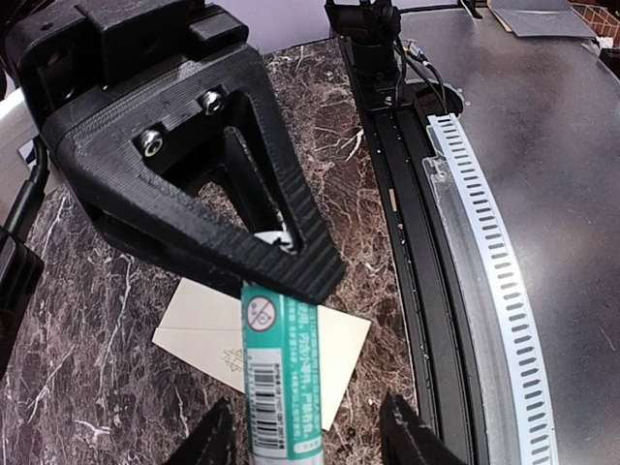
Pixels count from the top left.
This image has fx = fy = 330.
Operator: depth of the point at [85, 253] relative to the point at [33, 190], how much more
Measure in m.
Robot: The point at [85, 253] is 0.359 metres farther back.
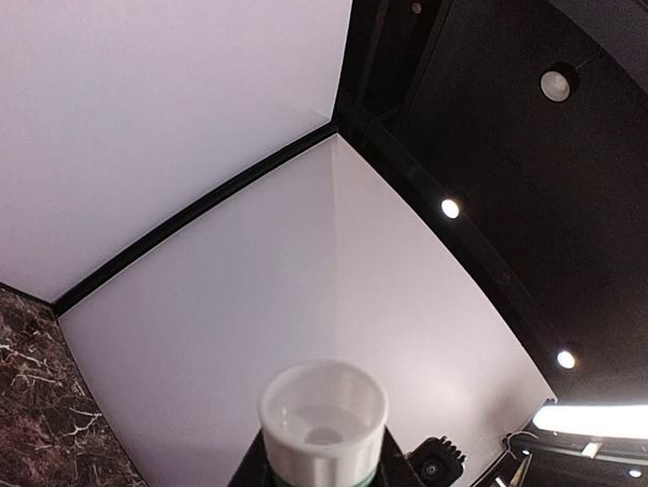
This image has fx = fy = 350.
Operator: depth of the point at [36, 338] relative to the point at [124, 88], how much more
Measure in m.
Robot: The point at [36, 338] is 0.074 metres farther back.
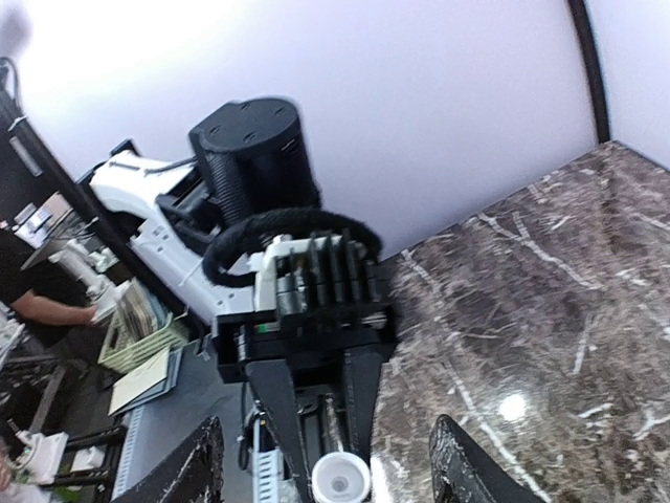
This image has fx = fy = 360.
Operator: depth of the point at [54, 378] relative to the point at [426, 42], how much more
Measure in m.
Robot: The point at [54, 378] is 1.955 metres farther back.
